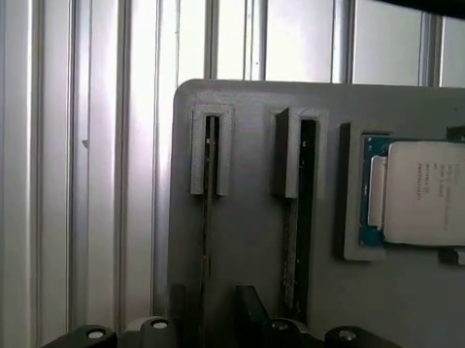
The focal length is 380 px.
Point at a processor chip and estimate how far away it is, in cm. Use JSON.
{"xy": [425, 192], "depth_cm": 15.3}
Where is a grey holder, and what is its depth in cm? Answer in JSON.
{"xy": [246, 243], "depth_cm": 17.0}
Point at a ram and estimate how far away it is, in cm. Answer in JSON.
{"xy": [208, 205], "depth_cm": 14.6}
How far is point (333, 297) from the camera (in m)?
0.169
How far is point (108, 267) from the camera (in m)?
0.182
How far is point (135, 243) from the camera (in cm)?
18.2
